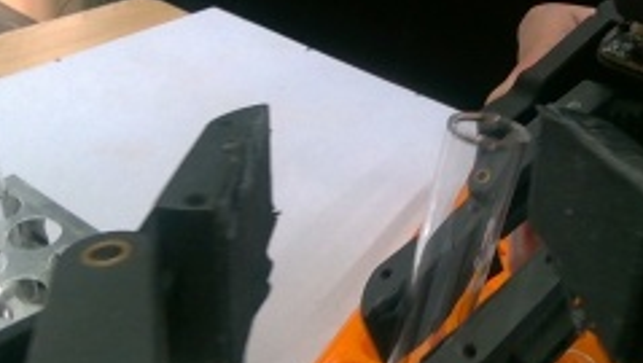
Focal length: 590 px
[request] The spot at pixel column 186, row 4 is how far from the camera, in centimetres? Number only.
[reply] 147.4
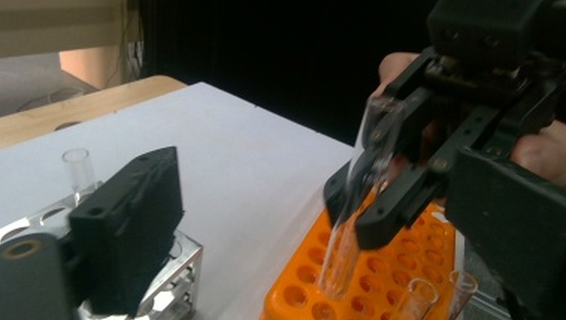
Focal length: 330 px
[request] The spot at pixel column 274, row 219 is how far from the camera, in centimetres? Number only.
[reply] 36.1
